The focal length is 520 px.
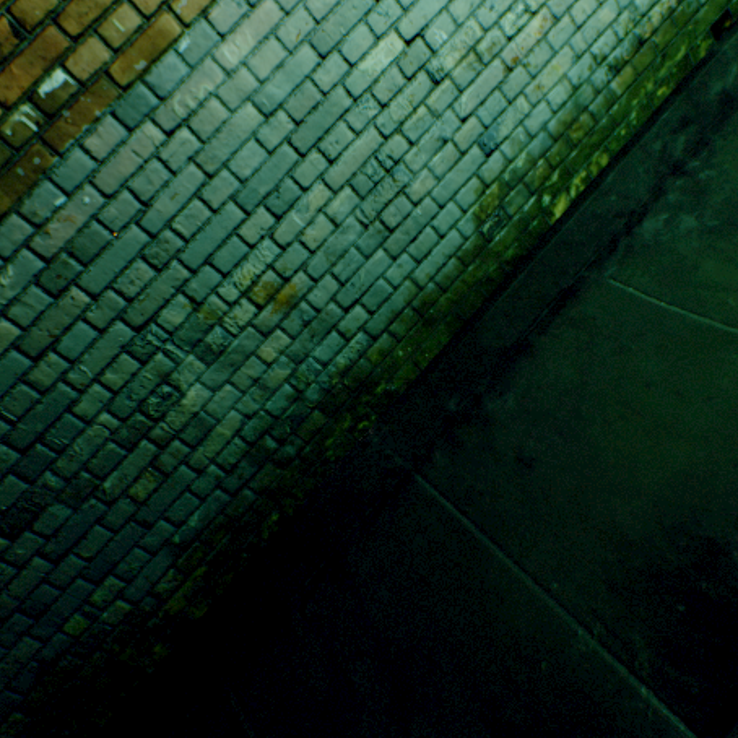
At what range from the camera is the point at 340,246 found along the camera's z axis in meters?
2.23

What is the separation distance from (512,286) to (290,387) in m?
1.12

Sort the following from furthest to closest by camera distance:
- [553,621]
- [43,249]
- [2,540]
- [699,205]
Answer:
1. [699,205]
2. [2,540]
3. [43,249]
4. [553,621]

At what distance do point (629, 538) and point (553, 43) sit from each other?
212cm

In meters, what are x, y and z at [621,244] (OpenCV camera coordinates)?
(1.19, -0.58, 2.43)

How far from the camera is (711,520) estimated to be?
161 centimetres

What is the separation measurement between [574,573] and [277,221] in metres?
1.74

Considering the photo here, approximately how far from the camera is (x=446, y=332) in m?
2.47

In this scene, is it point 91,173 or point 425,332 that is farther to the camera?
point 425,332

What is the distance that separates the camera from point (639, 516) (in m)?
1.77

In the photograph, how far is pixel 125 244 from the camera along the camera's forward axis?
1.98 metres

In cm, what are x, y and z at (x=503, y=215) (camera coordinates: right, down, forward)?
(63, -71, 244)

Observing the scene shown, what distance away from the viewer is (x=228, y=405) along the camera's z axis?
7.27ft

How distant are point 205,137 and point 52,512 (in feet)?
5.15

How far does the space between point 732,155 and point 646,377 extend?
1209mm

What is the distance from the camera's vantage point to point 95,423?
2071mm

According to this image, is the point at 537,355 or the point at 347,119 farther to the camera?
the point at 537,355

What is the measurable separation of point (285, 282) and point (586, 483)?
4.76ft

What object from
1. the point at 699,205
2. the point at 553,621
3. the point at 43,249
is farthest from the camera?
the point at 699,205

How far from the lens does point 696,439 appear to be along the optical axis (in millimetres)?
1807

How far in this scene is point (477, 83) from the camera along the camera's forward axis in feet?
7.47

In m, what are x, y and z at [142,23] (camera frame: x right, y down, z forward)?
(-0.76, -1.17, 1.86)

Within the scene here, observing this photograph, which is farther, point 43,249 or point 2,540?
point 2,540
